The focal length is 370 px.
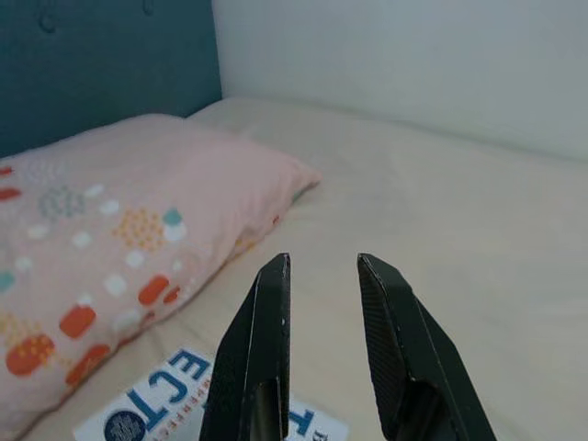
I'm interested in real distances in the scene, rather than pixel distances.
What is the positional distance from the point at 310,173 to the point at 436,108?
0.38m

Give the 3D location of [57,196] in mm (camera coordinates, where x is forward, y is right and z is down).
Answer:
(453, -285, -24)

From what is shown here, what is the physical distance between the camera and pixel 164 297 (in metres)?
0.45

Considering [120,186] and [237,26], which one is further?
[237,26]

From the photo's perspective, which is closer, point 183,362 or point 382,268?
point 382,268

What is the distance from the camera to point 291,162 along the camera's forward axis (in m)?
0.65

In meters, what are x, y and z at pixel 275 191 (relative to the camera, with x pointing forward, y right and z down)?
(0.605, -0.028, -0.040)

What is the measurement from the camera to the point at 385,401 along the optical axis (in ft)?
0.26

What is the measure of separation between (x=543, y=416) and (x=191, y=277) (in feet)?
1.34

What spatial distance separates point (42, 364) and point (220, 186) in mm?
294

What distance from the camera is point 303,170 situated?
2.177 ft

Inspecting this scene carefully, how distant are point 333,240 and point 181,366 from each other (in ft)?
0.94

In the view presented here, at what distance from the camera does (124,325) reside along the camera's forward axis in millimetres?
413

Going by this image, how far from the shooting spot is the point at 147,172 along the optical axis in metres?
0.52

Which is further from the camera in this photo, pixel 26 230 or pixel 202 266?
pixel 202 266

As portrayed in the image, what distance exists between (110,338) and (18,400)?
0.289ft

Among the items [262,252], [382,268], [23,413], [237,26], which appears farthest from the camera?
[237,26]

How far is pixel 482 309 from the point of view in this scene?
0.48 meters

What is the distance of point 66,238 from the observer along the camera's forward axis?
0.41 meters

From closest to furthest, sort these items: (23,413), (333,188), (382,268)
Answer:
(382,268), (23,413), (333,188)

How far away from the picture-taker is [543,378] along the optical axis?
40.2 centimetres

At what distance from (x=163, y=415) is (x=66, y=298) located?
153mm

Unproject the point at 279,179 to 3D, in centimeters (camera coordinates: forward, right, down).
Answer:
(61.7, -2.1, -6.0)
